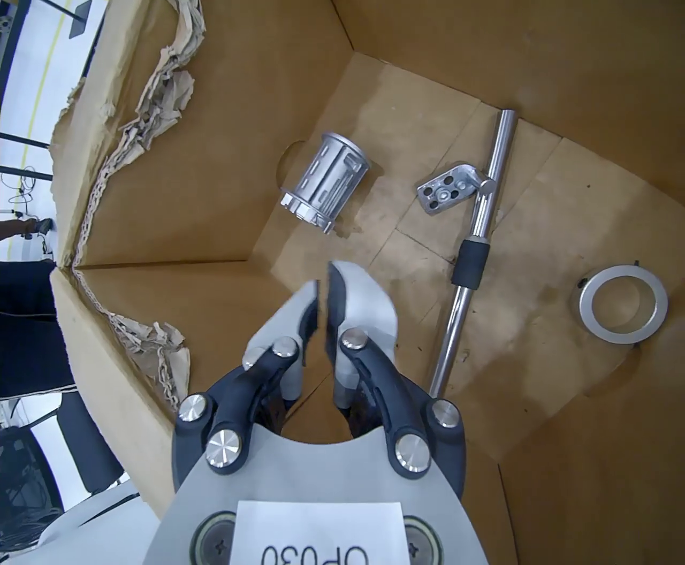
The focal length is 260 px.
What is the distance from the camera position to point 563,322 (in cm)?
17.1

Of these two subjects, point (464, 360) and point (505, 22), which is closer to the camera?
point (505, 22)

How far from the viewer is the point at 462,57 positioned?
14.3cm

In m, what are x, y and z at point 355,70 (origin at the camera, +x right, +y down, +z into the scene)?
(0.024, -0.178, 0.214)

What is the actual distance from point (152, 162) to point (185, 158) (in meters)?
0.019

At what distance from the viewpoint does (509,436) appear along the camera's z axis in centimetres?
19.3

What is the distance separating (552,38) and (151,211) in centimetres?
22.7

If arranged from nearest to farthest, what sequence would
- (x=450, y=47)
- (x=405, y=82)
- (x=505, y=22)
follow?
1. (x=505, y=22)
2. (x=450, y=47)
3. (x=405, y=82)

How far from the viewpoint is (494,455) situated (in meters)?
0.199

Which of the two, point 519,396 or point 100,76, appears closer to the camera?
point 100,76

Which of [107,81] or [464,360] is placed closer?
[107,81]

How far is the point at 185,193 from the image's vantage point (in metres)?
0.173

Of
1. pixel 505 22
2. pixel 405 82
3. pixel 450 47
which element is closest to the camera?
pixel 505 22

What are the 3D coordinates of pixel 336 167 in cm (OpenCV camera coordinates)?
(0.6, -7.9, 18.7)

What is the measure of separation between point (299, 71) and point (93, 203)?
160 millimetres

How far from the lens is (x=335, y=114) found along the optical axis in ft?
0.745

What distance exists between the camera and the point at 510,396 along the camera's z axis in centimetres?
19.0

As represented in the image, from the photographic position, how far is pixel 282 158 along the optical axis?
0.745 feet

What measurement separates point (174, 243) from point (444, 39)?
0.723 ft

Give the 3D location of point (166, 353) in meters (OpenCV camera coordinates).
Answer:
(-0.086, 0.041, 0.137)

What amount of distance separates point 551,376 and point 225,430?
0.733ft

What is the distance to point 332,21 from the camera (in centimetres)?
17.2

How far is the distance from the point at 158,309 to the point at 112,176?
0.079 meters
